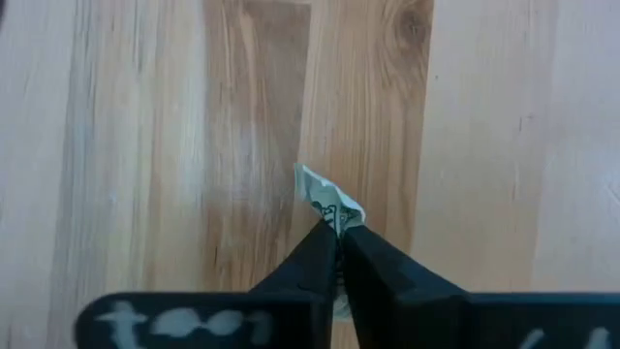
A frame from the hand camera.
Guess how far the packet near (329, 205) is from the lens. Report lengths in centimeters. 10.6
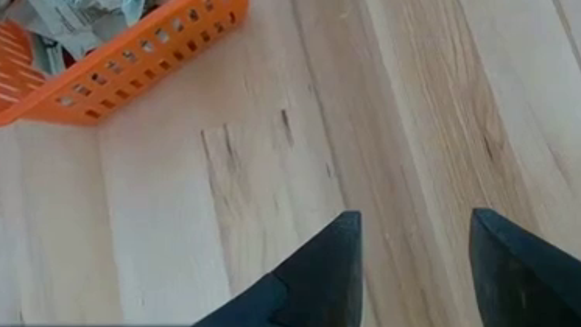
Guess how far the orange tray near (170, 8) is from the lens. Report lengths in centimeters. 18.3
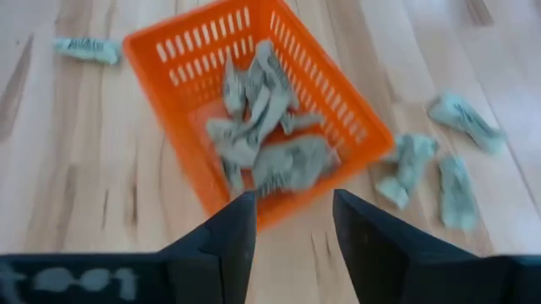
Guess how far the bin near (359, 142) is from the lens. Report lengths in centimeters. 18.0
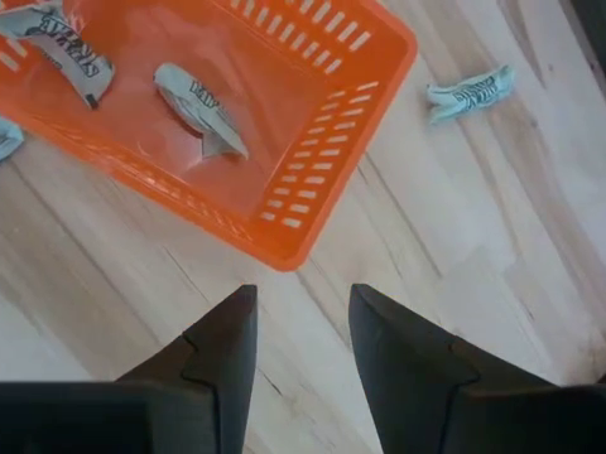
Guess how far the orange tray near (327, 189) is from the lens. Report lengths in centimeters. 16.7
